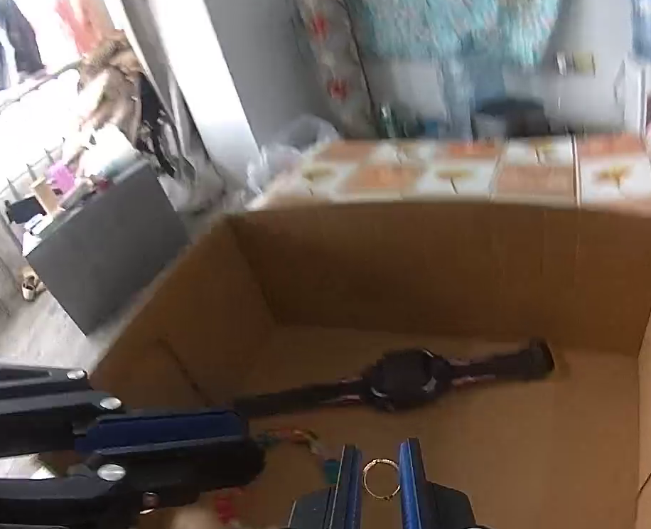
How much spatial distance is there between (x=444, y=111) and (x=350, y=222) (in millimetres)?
1761

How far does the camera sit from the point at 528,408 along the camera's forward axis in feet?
0.766

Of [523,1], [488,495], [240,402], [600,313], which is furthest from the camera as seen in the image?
[523,1]

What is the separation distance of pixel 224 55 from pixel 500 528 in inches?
66.84

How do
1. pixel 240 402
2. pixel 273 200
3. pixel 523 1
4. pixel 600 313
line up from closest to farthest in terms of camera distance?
pixel 600 313 → pixel 240 402 → pixel 273 200 → pixel 523 1

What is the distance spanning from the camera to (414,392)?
0.256 m

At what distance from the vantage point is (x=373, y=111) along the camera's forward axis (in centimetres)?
189.2

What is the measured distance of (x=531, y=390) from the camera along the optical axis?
242 millimetres

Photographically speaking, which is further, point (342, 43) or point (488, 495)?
point (342, 43)

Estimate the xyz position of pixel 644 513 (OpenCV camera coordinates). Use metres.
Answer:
(0.157, 0.116, 0.146)

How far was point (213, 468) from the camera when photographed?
0.119 meters

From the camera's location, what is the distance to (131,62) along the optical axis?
5.495ft

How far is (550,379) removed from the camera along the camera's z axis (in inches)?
9.59

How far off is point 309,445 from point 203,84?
166.6 cm

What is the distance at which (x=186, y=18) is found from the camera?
1.431m

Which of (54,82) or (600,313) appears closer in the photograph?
(600,313)

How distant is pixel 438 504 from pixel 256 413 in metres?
0.232

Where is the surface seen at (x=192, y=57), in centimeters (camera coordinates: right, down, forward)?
(-53.4, -83.5, 154.1)

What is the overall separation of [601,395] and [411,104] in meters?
1.887

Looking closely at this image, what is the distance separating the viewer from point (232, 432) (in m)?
0.134

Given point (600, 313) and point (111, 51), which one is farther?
point (111, 51)

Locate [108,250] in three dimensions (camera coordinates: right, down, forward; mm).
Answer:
(-756, -78, 1397)

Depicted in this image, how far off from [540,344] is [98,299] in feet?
4.943
